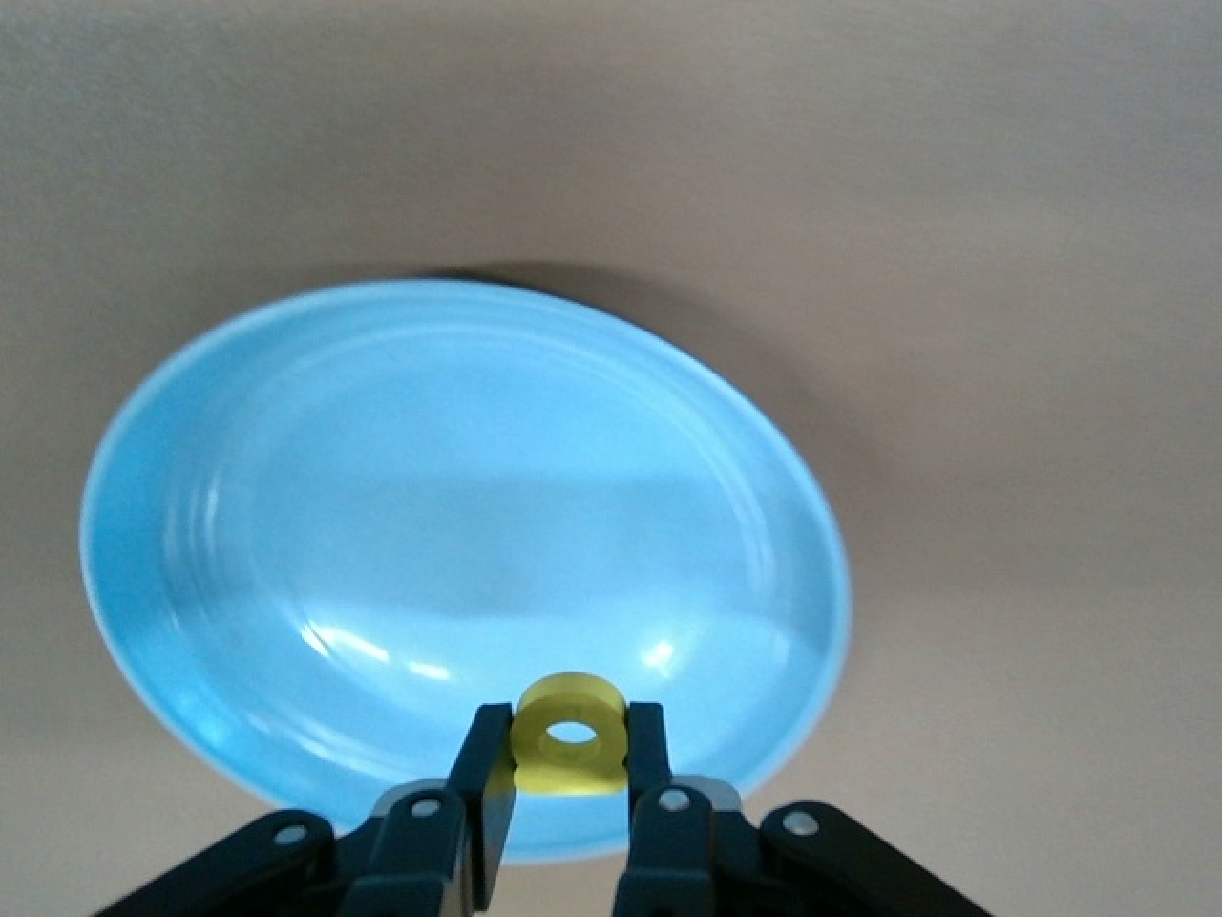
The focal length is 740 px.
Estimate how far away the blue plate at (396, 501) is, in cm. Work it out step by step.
Actual size ≈ 18.6 cm
Edge pixels: (86, 579), (828, 512)
Size in the image = √((828 - 86)² + (579 - 512)²) = 745 px
Distance = focal length × actual size / size in the image = 740 × 18.6 / 745 = 18.5 cm
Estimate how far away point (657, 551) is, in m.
0.21
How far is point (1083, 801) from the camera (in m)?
0.27
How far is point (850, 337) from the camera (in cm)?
17.8
